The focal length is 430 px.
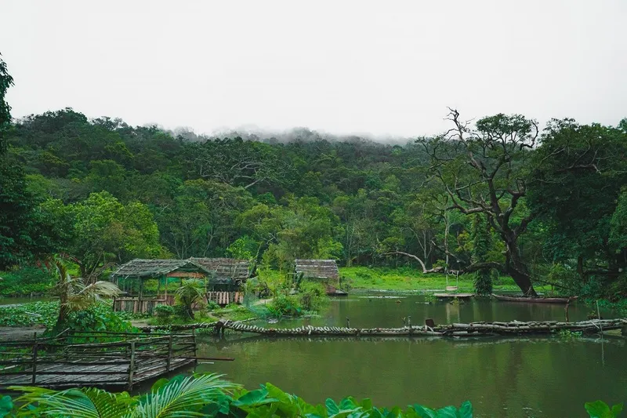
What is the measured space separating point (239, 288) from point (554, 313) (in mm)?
16438

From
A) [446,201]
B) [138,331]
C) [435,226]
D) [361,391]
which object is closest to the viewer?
[361,391]

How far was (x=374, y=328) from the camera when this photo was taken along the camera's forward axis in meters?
15.5

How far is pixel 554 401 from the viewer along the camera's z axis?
326 inches

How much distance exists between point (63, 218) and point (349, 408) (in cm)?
2382

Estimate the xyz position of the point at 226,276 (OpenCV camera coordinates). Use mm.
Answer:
(-4878, 3763, 23891)

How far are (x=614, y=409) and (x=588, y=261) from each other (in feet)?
86.8

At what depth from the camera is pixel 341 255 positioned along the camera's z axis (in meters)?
47.0

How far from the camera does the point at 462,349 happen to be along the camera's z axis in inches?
533

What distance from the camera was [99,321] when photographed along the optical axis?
448 inches

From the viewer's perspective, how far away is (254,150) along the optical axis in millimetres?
57188

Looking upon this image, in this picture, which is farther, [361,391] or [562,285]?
[562,285]

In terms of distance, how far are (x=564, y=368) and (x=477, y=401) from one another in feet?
13.4

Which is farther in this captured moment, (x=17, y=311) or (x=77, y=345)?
(x=17, y=311)

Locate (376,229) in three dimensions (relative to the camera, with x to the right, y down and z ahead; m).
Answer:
(6.98, 2.25, 47.31)

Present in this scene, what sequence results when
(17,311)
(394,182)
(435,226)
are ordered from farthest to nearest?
(394,182) > (435,226) > (17,311)

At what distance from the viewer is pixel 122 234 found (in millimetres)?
26906

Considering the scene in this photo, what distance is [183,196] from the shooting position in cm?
4150

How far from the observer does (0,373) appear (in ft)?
27.7

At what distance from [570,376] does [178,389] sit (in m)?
11.0

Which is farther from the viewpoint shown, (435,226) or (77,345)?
(435,226)

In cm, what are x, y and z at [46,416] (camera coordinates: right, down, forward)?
(-111, 86, 177)

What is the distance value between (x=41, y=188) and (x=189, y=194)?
1324 centimetres
